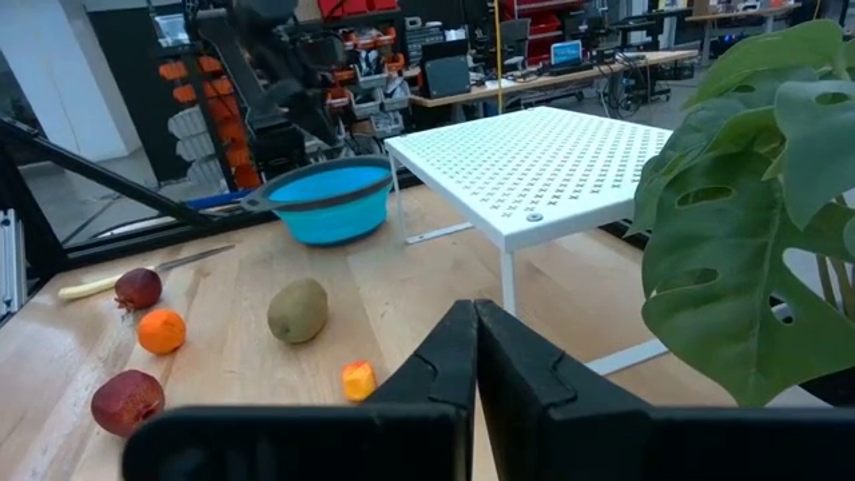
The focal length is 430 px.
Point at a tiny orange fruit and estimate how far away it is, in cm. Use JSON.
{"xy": [162, 329], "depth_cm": 41.1}
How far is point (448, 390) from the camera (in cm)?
6.1
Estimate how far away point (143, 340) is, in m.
0.408
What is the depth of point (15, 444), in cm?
33.9
